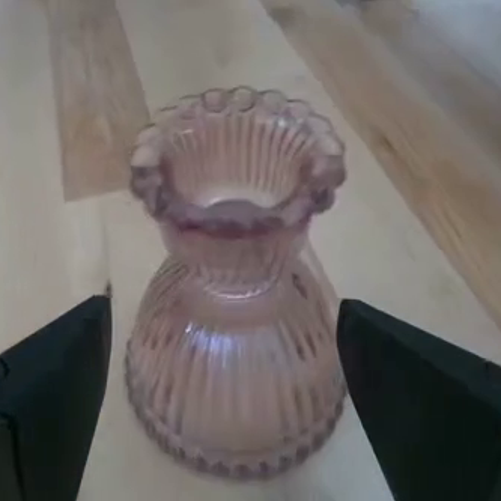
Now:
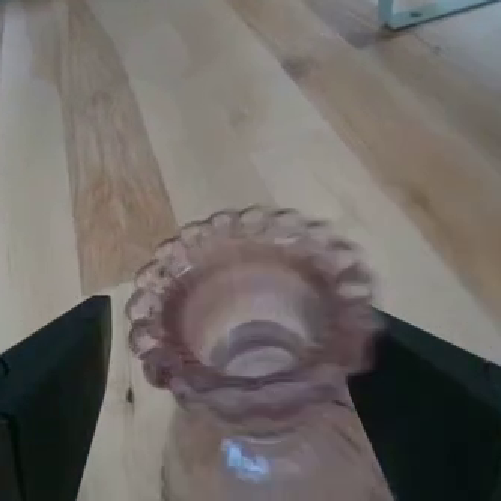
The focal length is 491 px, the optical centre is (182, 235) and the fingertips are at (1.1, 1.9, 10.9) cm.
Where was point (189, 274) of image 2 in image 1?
[184, 136]
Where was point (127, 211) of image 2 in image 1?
[111, 128]
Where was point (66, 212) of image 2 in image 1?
[51, 125]
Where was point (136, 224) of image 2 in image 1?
[119, 142]
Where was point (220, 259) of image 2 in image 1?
[211, 127]
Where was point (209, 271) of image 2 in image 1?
[201, 136]
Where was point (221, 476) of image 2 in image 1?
[183, 355]
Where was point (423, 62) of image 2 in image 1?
[400, 23]
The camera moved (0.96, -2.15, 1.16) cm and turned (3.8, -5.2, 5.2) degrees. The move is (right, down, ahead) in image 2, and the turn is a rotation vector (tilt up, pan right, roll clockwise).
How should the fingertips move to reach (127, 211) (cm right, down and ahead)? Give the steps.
In image 1: (111, 128)
Lens distortion: small
Corrected for the turn = (111, 128) rotated by (-3.8, 5.2, -5.2) degrees = (149, 167)
Disparity in y = 167 - 211 = -44 px
Pixels from centre = 167 - 235 = -68 px
Depth = (focal length * move down - pixels from centre * move ahead) / disparity = (491 * (-2.15) - (-68) * 1.16) / (-44) = (-1055.65 - (-78.88)) / (-44) = -976.77 / (-44) = 22.2 cm
Right of the camera = (x - centre x) * depth / focal length = (127 - 182) * 22.2 / 491 = -2.5 cm
Down from the camera = (y - centre y) * depth / focal length = (211 - 235) * 22.2 / 491 = -1.1 cm
Offset = (right, down, depth) - fingertips = (-2.5, -1.1, 22.2) - (1.1, 1.9, 10.9) = (-3.6, -3.0, 11.3) cm
Is that point where the fingertips would close? no
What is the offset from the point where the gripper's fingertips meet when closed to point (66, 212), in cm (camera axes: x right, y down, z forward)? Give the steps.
In image 1: (51, 125)
Lens distortion: small
Corrected for the turn = (51, 125) rotated by (-3.8, 5.2, -5.2) degrees = (91, 170)
Disparity in y = 170 - 212 = -42 px
Pixels from centre = 170 - 235 = -65 px
Depth = (focal length * move down - pixels from centre * move ahead) / disparity = (491 * (-2.15) - (-65) * 1.16) / (-42) = (-1055.65 - (-75.4)) / (-42) = -980.25 / (-42) = 23.3 cm
Right of the camera = (x - centre x) * depth / focal length = (66 - 182) * 23.3 / 491 = -5.5 cm
Down from the camera = (y - centre y) * depth / focal length = (212 - 235) * 23.3 / 491 = -1.1 cm
Offset = (right, down, depth) - fingertips = (-5.5, -1.1, 23.3) - (1.1, 1.9, 10.9) = (-6.6, -3.0, 12.4) cm
Is that point where the fingertips would close? no
